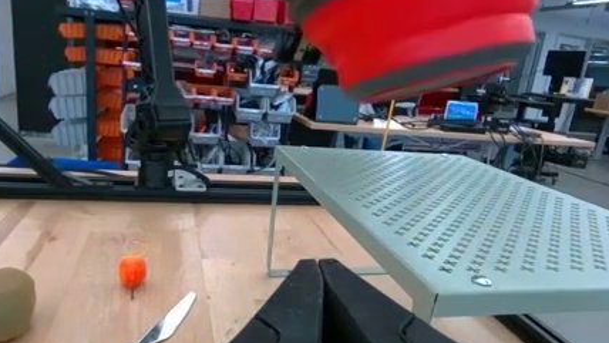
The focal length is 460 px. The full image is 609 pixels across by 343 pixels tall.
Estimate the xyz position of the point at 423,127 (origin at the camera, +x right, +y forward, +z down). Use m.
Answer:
(0.676, 2.705, -0.249)

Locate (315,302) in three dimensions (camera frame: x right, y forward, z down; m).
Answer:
(0.002, 0.078, 0.023)

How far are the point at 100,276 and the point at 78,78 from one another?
8.314ft

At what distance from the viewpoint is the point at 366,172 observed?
423 millimetres

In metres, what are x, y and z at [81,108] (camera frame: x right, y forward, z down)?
(-1.346, 2.688, -0.377)

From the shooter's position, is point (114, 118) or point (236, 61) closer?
point (236, 61)

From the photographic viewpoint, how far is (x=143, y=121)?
2.289 ft

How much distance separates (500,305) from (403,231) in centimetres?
7.6

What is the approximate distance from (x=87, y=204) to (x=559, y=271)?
0.645 metres

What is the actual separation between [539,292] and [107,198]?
2.112 feet

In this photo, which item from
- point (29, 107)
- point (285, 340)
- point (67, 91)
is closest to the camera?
point (285, 340)

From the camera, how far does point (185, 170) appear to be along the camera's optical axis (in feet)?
2.498

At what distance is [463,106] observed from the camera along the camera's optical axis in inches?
112.44

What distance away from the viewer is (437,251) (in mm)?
254

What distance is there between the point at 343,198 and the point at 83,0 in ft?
9.509

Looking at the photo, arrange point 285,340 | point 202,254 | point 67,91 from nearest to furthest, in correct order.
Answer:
point 285,340 → point 202,254 → point 67,91

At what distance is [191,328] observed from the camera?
408mm

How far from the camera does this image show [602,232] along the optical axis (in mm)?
323

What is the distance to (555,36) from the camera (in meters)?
5.514

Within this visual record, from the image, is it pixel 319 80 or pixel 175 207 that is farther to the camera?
pixel 319 80

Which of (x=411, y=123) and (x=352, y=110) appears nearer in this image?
(x=352, y=110)

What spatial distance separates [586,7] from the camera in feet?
17.911

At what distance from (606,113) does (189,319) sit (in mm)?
6350
